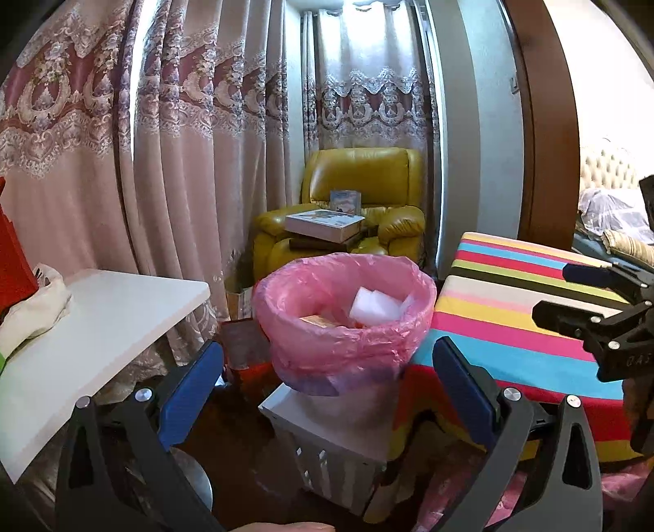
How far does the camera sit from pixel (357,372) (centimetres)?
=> 25.5
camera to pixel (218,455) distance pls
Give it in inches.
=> 26.2
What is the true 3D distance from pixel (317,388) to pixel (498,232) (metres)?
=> 1.268
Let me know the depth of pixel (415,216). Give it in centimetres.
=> 111.5
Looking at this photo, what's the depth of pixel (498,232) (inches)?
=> 43.3
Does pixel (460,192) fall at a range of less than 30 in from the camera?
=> no
